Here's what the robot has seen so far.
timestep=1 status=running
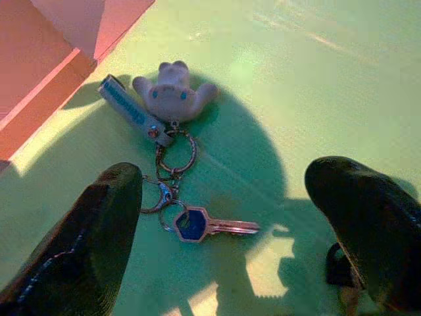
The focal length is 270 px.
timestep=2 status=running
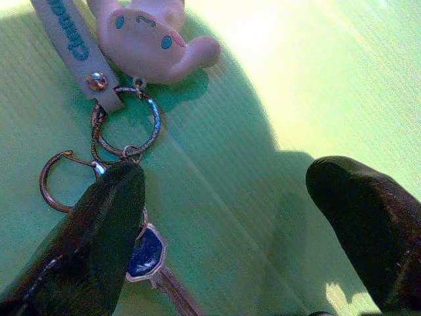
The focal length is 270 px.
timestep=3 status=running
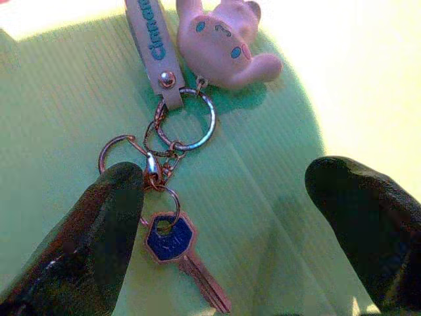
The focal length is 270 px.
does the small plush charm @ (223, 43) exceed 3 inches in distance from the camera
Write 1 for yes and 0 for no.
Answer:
1
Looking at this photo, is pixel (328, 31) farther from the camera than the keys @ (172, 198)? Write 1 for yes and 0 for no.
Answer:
1
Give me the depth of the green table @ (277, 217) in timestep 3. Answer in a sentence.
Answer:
It's roughly 4.4 inches from the lens.
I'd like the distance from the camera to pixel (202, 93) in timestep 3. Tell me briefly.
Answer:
Roughly 4.4 inches.
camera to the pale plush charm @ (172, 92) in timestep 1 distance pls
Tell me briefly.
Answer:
6.0 inches.
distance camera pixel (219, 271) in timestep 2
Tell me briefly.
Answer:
Looks like 4.0 inches.
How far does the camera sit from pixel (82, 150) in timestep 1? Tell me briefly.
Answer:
Estimated at 7.0 inches.
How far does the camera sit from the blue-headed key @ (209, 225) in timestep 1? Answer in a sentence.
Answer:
I'd estimate 5.6 inches.
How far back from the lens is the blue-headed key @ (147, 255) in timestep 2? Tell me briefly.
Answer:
Maybe 3.8 inches.
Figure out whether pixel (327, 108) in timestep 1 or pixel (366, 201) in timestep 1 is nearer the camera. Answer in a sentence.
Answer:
The closer one is pixel (366, 201) in timestep 1.
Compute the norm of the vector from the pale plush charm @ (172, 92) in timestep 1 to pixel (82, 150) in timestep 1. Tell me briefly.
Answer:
3.0 inches or so.
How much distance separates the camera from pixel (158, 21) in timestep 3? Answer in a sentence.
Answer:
I'd estimate 4.1 inches.
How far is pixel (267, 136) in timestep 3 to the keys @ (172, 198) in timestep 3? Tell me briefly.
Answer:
1.9 inches
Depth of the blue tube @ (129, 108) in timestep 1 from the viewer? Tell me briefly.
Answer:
6.4 inches from the camera.
